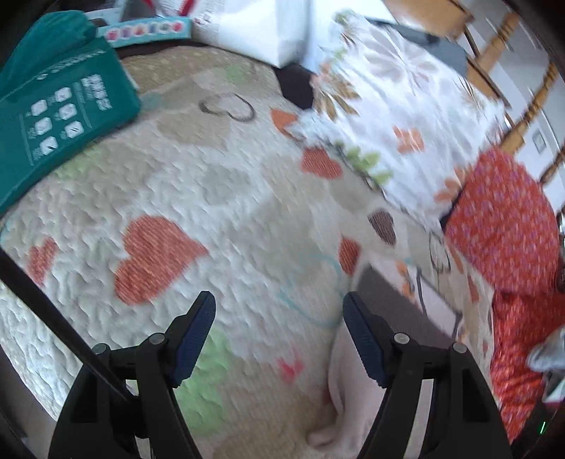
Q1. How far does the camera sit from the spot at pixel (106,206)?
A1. about 167 mm

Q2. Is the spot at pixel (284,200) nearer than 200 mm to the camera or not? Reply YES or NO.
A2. NO

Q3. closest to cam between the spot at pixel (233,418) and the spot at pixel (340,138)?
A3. the spot at pixel (233,418)

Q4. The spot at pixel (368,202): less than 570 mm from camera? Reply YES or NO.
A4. YES

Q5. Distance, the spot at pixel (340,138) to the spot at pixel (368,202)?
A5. about 137 mm

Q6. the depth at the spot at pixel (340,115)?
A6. about 374 mm

